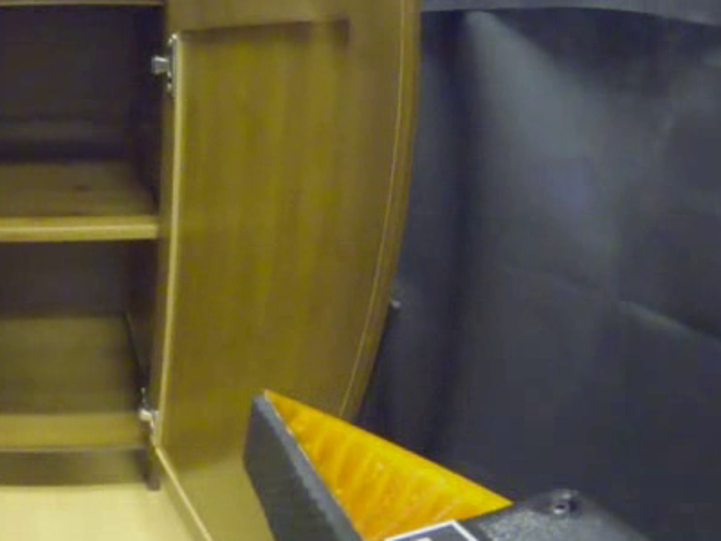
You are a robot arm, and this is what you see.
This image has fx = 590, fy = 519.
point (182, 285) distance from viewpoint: 44.5 cm
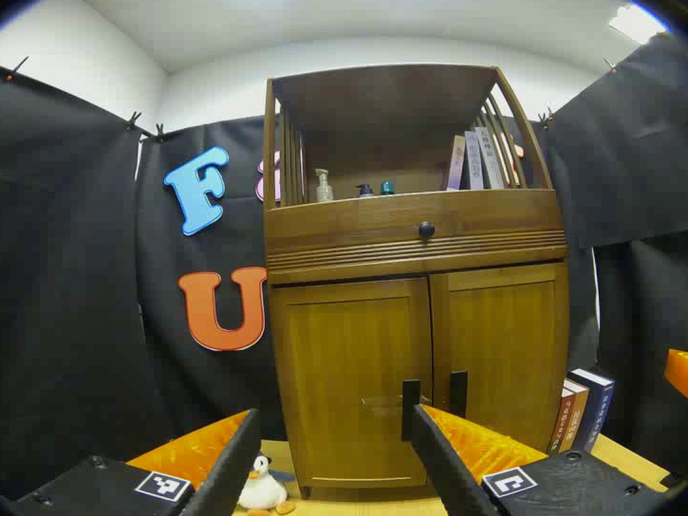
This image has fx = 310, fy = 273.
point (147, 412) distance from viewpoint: 71.4 cm
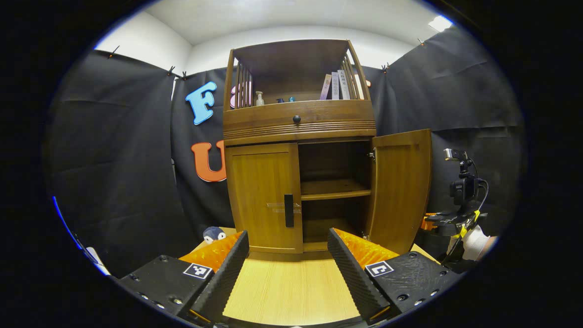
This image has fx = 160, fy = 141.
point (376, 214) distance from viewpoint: 47.4 cm
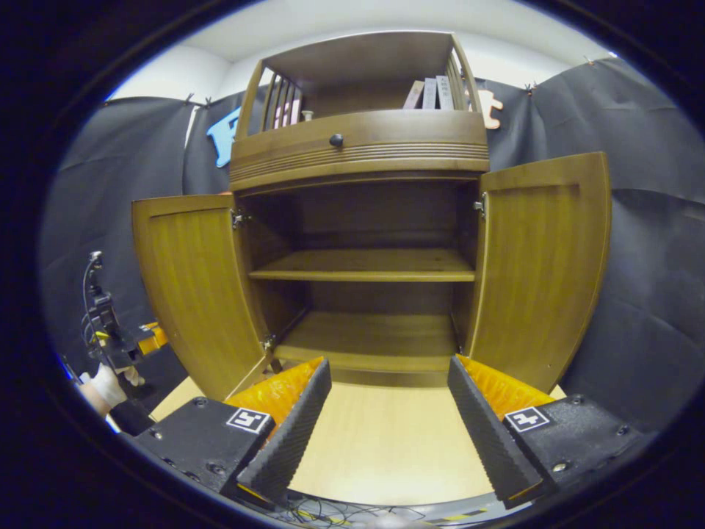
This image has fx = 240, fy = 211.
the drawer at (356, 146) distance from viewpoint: 39.2 cm
